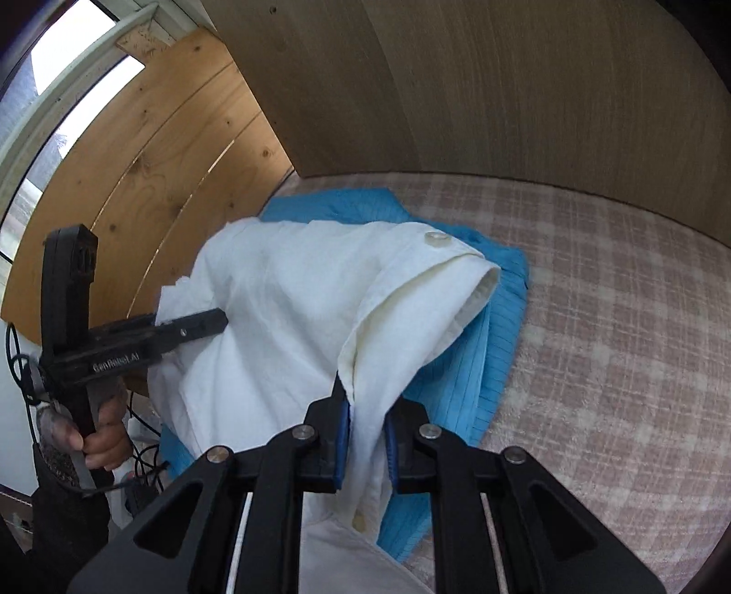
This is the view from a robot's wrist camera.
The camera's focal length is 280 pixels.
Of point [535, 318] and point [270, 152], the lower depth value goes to point [535, 318].
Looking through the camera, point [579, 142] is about fifteen centimetres away.
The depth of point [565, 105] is thirteen centimetres.
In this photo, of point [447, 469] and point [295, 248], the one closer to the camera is point [447, 469].
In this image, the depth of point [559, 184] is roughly nineteen centimetres.
